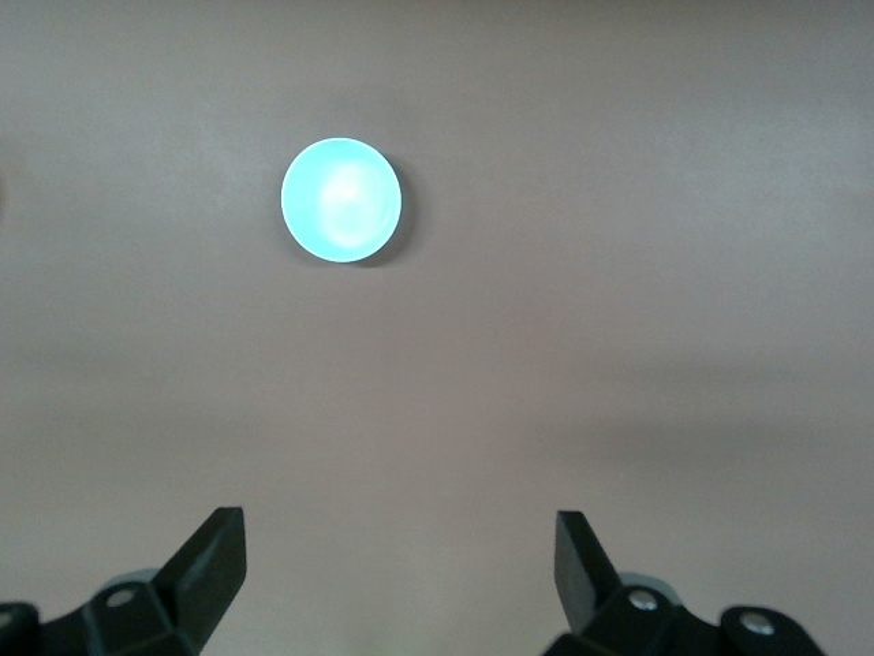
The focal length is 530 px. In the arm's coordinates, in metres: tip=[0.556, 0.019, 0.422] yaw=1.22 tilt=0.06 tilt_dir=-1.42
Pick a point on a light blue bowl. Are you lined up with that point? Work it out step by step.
Light blue bowl: at (342, 187)
Where the gripper would land: (448, 328)
Offset right in the image ≈ -0.108 m
Offset up in the image ≈ 0.151 m
Image right, in the arm's axes = (cos(yaw), sin(yaw)) = (cos(1.22), sin(1.22)) = (0.344, 0.939)
Image up, in the arm's axes = (-sin(yaw), cos(yaw)) = (-0.939, 0.344)
Move = offset right × image right + offset up × image up = -0.108 × (0.344, 0.939) + 0.151 × (-0.939, 0.344) = (-0.179, -0.049) m
Goal = tip + move = (0.556, 0.019) + (-0.179, -0.049) = (0.377, -0.030) m
Distance to move = √((-0.179)² + (-0.049)²) = 0.186 m
Lined up (within 0.02 m)? 0.186 ≥ 0.02, so no
